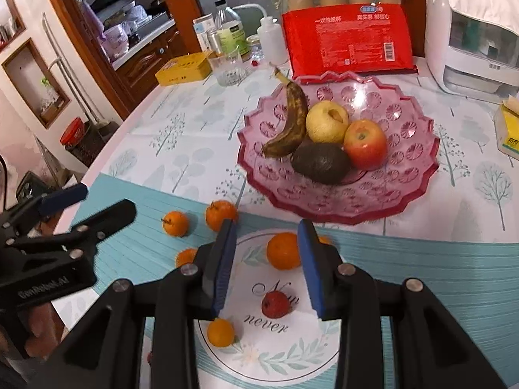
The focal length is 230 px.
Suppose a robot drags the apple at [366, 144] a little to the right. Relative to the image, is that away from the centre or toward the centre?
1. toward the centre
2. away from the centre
2

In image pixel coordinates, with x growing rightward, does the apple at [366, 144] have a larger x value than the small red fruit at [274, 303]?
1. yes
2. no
1

